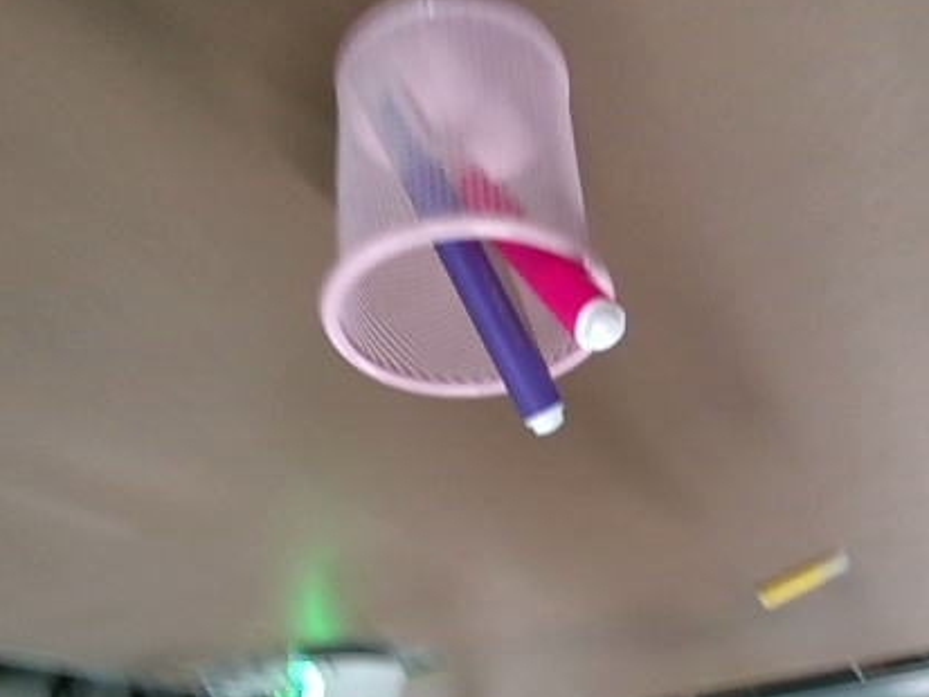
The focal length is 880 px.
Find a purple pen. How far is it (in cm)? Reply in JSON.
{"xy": [473, 286], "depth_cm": 25.7}
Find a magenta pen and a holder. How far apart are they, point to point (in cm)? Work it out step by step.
Magenta pen: pixel (549, 286), depth ≈ 25.2 cm
Holder: pixel (451, 212), depth ≈ 23.0 cm
Gap in the image plane ≈ 2.9 cm
Depth gap = 25.2 − 23.0 = 2.2 cm
Total distance = √(gap in the image plane² + depth gap²) = √(2.9² + 2.2²) = 3.6 cm
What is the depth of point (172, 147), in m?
0.316
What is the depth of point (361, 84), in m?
0.260
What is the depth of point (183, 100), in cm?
29.8
